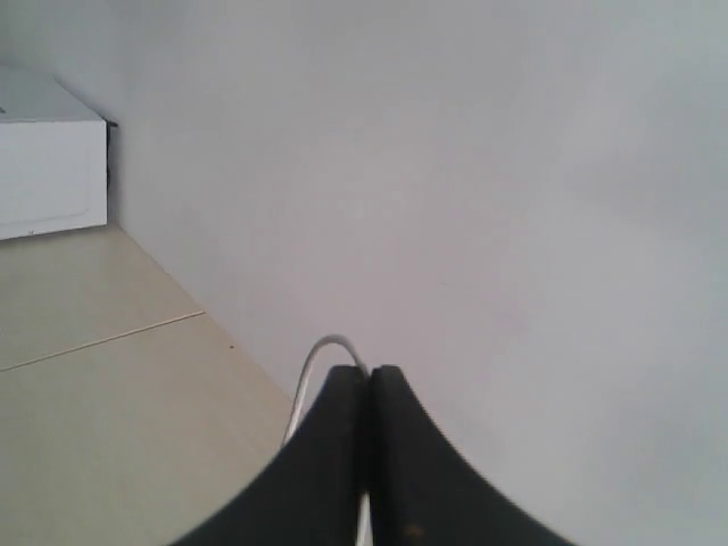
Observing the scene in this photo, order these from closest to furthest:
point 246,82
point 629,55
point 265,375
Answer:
point 629,55
point 246,82
point 265,375

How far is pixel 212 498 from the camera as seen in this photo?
0.75 m

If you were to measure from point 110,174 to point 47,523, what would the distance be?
82.6cm

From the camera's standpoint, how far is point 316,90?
28.99 inches

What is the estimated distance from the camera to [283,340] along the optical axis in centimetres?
91.5

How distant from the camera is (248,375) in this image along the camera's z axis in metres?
0.96

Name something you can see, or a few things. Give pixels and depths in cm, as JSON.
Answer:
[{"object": "white box", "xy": [46, 159], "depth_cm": 117.5}]

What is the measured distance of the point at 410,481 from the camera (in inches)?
2.94

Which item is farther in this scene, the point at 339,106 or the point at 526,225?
the point at 339,106

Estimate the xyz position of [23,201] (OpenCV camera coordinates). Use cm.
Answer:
(-70.5, -10.1, 117.7)

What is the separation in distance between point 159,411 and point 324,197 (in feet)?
1.38

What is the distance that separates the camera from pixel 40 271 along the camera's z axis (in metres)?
1.11

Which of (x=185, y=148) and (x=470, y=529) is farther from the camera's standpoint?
(x=185, y=148)

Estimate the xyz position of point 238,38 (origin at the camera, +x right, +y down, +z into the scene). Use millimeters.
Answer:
(-185, -316, 839)

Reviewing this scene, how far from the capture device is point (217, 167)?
957 millimetres

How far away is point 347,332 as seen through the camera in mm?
788

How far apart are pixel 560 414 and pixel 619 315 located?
127 mm

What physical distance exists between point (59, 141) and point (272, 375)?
68.4cm
